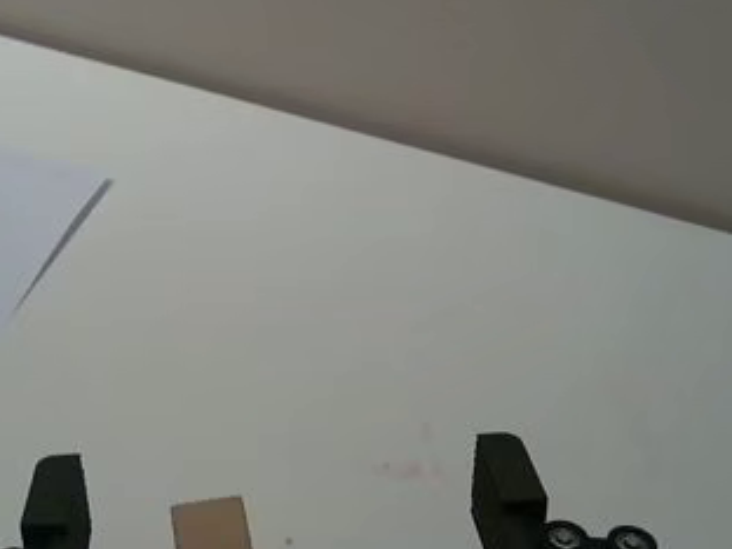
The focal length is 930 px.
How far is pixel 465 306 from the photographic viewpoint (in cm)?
38.1

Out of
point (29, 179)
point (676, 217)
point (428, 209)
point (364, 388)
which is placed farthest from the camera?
point (676, 217)

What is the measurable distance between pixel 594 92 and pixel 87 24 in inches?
9.90

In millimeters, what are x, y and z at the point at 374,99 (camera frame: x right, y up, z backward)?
(3, 87, -458)

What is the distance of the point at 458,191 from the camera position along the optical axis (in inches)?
17.13

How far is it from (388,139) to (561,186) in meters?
0.091

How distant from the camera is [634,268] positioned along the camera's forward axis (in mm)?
422

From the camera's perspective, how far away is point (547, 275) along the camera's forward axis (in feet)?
1.329

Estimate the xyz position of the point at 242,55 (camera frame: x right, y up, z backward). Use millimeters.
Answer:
(-62, 110, -454)

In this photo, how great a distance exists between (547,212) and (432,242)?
0.065 metres

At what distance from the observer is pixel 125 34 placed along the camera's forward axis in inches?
17.93

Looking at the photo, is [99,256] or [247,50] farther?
[247,50]

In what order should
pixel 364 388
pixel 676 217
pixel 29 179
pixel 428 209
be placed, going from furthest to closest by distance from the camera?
pixel 676 217, pixel 428 209, pixel 29 179, pixel 364 388

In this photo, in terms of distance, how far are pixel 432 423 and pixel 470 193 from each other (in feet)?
0.454

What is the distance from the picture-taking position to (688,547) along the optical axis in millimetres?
320

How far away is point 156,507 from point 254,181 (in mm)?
169

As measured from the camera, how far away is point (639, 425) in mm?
355

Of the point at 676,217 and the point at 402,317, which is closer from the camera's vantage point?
the point at 402,317

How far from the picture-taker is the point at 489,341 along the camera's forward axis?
36.9 centimetres

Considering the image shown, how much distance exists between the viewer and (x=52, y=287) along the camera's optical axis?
13.32 inches

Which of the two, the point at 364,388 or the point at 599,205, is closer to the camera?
the point at 364,388

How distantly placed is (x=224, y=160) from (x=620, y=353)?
0.187 m

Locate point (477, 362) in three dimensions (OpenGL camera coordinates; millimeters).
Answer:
(42, -33, -361)
